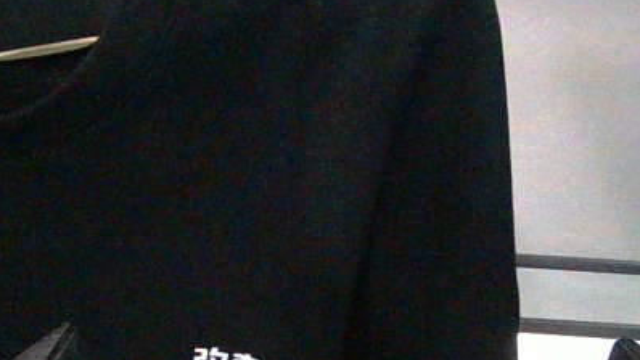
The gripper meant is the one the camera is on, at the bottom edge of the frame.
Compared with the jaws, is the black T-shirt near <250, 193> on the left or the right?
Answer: left
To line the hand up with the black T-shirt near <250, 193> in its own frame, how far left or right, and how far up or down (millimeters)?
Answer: left by 22 / down by 53
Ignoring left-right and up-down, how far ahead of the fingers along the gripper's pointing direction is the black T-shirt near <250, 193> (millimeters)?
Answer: 161
